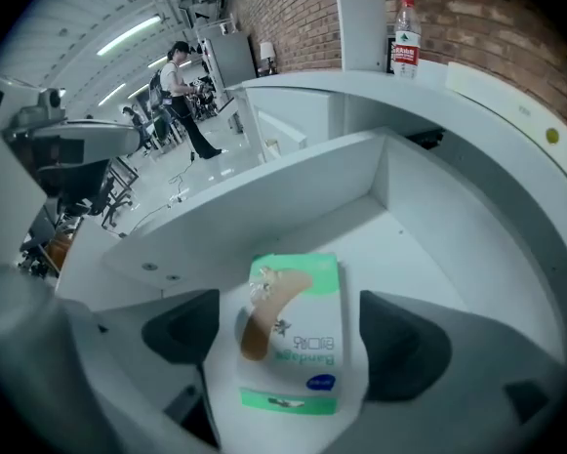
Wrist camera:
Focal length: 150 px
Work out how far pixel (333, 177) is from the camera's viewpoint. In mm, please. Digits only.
121

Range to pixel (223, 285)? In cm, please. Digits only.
13.6

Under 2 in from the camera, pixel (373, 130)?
no

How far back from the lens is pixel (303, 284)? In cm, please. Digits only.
10.6

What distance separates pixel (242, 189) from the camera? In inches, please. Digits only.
3.8

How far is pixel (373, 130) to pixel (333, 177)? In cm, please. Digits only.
6.4

